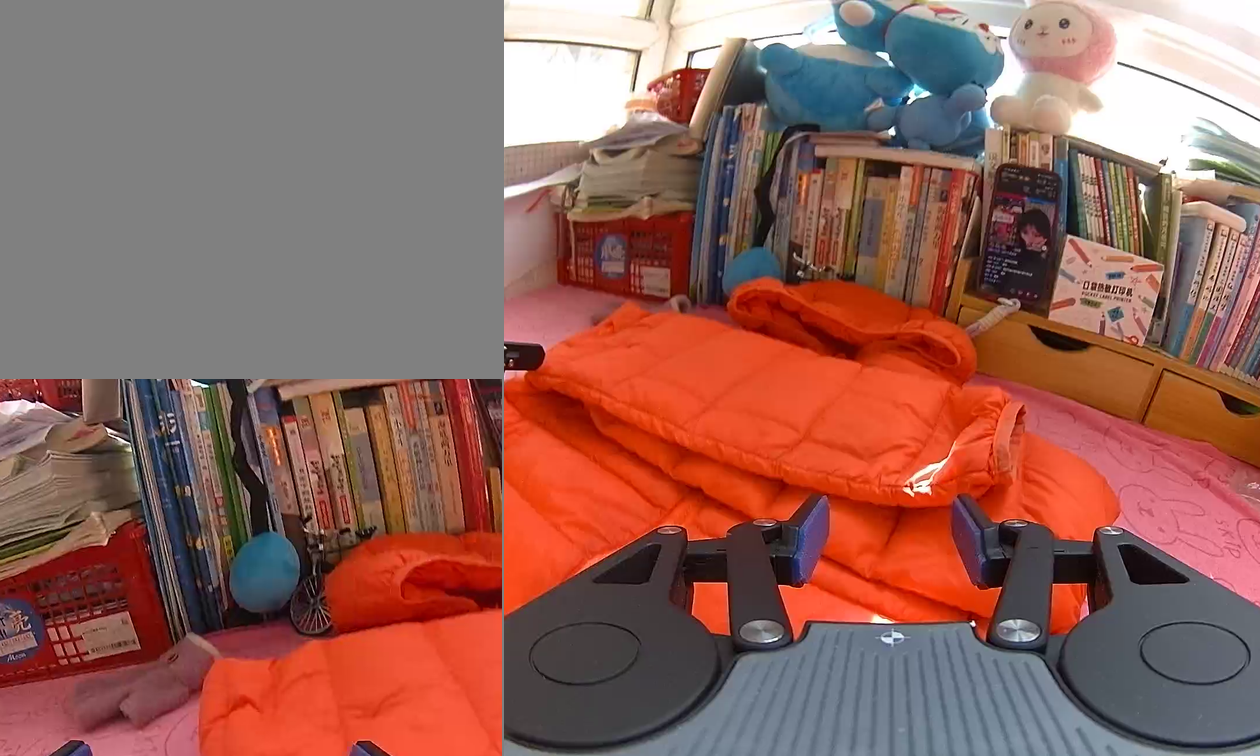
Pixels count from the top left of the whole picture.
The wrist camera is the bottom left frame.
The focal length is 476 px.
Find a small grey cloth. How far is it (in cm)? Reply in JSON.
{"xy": [143, 692], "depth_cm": 38.1}
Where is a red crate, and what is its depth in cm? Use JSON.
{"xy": [34, 623], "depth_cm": 48.7}
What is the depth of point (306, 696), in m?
0.256
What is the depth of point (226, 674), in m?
0.294
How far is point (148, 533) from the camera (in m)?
0.446
